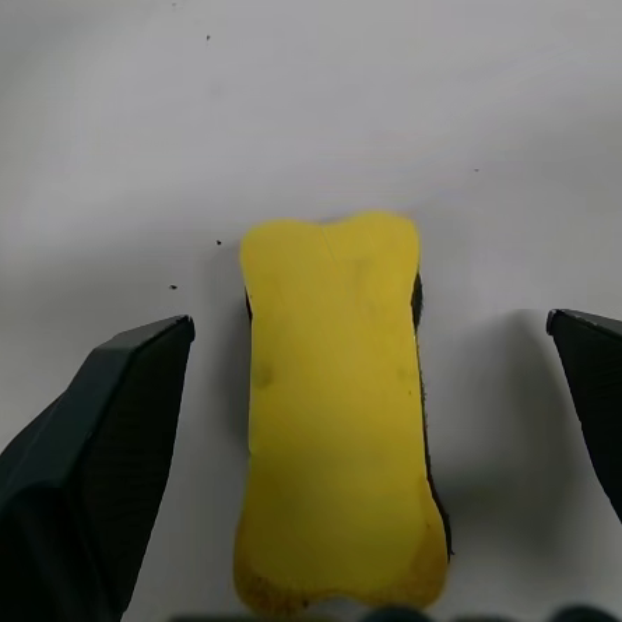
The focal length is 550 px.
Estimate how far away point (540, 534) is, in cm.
9.3
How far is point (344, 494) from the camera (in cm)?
8.2
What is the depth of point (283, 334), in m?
0.096
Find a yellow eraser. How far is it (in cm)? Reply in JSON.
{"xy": [341, 517], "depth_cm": 8.1}
